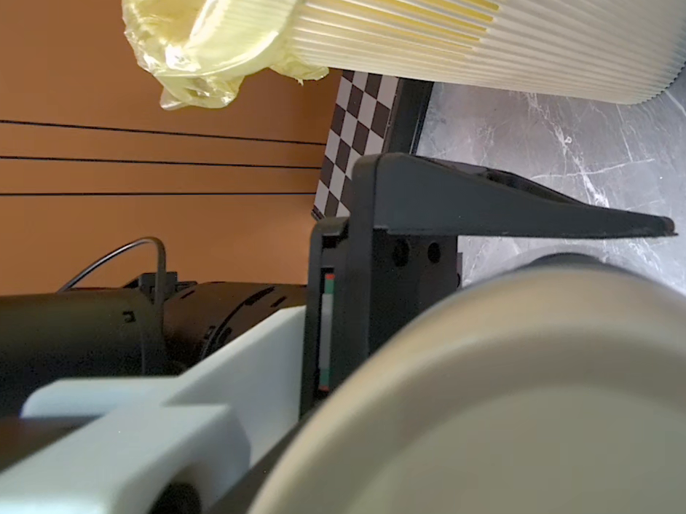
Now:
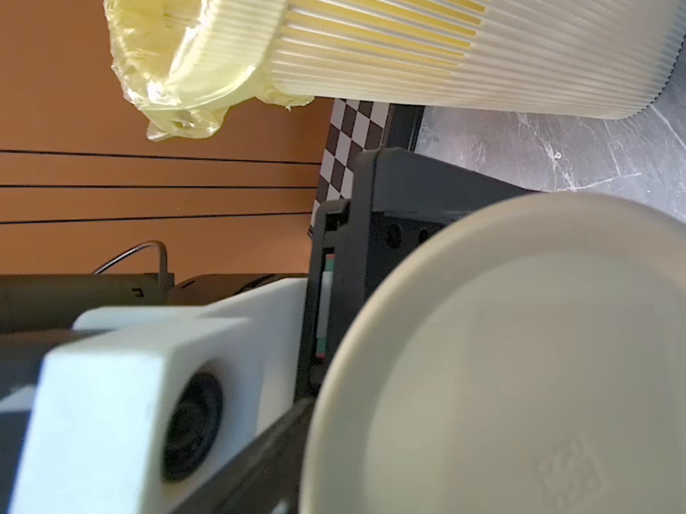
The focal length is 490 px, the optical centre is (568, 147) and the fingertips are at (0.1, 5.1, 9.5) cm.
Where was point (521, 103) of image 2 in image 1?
[534, 84]
